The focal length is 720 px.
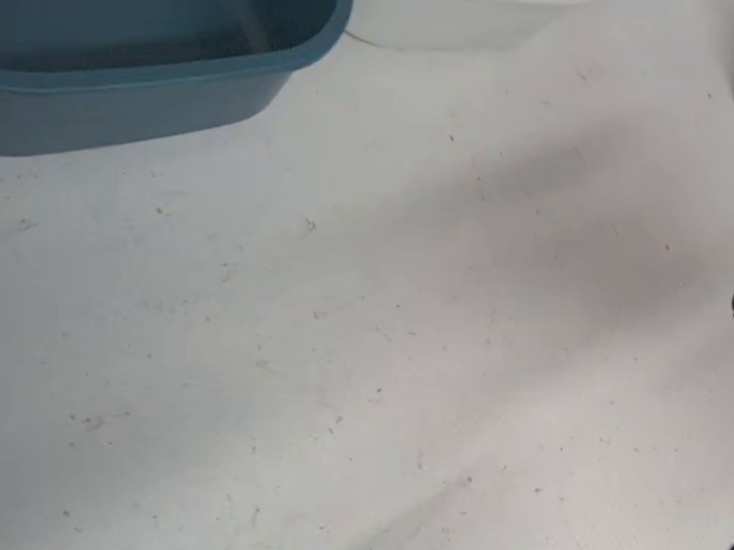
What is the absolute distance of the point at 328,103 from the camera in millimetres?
400

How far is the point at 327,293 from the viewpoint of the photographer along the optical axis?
35.9 cm

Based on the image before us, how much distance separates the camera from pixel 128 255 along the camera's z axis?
1.091 ft

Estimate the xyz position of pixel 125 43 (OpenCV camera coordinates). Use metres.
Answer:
(-0.088, -0.082, 0.360)

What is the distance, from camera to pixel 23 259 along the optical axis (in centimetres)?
31.7

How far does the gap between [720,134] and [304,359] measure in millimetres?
393

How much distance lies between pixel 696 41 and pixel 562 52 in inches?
6.79

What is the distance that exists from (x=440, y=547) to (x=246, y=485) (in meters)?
0.088

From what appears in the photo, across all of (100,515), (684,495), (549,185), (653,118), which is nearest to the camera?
(100,515)

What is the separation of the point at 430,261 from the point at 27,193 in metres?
0.163

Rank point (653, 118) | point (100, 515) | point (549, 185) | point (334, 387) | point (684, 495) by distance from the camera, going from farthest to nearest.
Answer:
point (653, 118)
point (549, 185)
point (684, 495)
point (334, 387)
point (100, 515)

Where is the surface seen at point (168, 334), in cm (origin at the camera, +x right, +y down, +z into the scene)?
(-7.2, 2.6, 32.5)

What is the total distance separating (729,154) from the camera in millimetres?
542

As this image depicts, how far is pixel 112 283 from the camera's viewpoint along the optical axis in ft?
1.067

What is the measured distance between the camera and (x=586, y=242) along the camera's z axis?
0.440m

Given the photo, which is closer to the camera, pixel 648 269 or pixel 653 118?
pixel 648 269

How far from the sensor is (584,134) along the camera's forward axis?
0.474 m

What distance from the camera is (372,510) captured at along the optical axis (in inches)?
12.79

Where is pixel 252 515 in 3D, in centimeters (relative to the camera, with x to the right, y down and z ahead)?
(-4.4, 9.2, 30.6)

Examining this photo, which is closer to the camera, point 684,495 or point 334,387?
point 334,387

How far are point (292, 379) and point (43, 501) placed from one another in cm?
9.7

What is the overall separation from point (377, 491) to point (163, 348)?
100 mm

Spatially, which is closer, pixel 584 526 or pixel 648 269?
pixel 584 526
